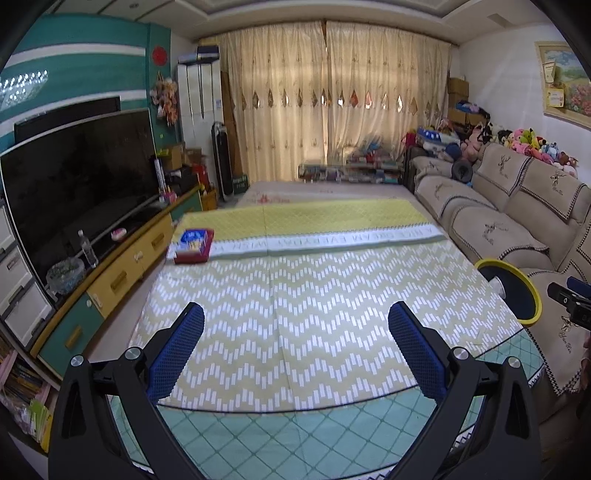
Please report the distance between the lens and the TV cabinet near (122, 266).
1. 7.7 feet
2. 3.8 feet
2
What depth would a depth sensor at the camera report for the red tray near (194, 245)?
1. 1.3 feet
2. 0.7 feet
3. 0.4 feet
4. 0.2 feet
1
Who is nearer to the camera, pixel (325, 85) or pixel (362, 151)?
1. pixel (325, 85)
2. pixel (362, 151)
1
How far away does pixel (161, 296) sit from the point where this was shot?
1. 0.5 feet
2. 1.1 feet
3. 0.2 feet
4. 0.1 feet
2
Let me know whether pixel (329, 401) is farther from the camera than 0.3 feet.
1. Yes
2. No
1
Is pixel (269, 171) at a shallower depth than pixel (378, 161)?
1. No
2. Yes
1
